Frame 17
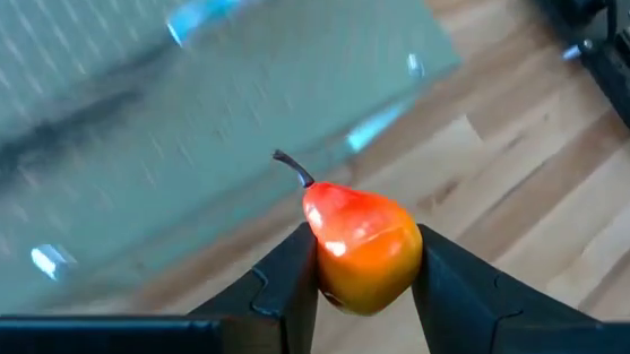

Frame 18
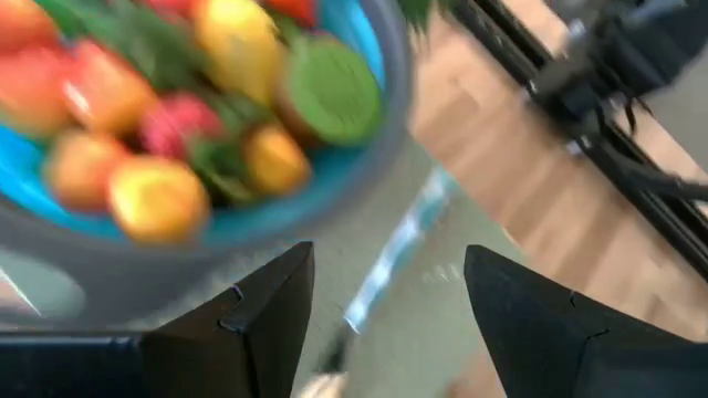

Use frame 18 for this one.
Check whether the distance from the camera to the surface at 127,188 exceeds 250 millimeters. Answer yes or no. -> no
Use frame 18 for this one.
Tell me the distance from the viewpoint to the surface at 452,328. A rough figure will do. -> Approximately 224 millimeters.
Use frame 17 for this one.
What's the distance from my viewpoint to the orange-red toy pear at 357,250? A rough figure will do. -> The camera is 83 millimeters from the orange-red toy pear at 357,250.
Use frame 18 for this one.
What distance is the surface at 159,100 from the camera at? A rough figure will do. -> About 138 millimeters from the camera.
